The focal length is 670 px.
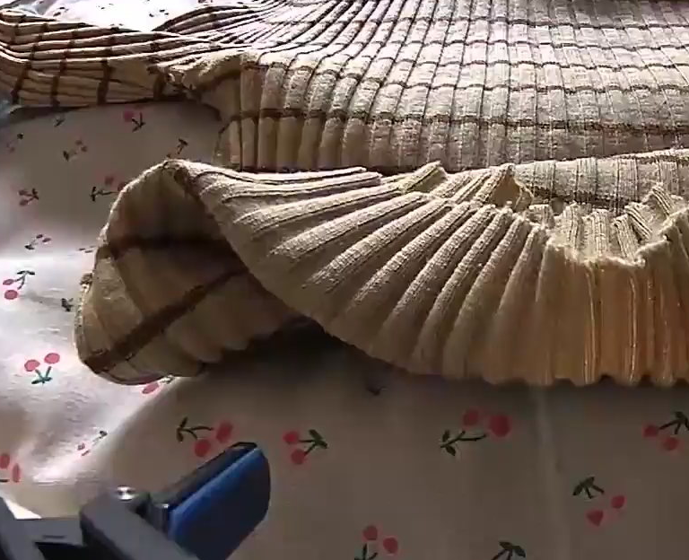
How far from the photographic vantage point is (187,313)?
19.0 centimetres

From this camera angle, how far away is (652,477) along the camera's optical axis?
15.0 centimetres

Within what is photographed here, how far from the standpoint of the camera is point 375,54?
1.037 ft

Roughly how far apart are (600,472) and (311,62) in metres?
0.22

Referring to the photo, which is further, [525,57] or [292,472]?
[525,57]

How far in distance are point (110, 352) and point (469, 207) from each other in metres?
0.11

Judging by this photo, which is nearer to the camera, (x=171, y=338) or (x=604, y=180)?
(x=171, y=338)

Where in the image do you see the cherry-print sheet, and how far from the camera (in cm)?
(395,482), 17.1 cm

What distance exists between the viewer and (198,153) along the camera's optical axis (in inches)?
11.67

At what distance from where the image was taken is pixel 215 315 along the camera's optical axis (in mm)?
194

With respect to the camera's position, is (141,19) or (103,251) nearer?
(103,251)

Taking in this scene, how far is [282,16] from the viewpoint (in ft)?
1.25

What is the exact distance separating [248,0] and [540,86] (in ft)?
0.76

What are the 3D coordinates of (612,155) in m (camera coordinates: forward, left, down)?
(0.242, -0.102, -0.049)

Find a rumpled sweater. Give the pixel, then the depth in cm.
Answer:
(574,284), 13.6 cm

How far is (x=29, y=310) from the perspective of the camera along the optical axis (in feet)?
0.79

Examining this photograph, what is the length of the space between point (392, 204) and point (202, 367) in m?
0.08

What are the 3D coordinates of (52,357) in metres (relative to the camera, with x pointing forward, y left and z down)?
(0.226, 0.107, 0.027)

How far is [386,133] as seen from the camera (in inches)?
10.43
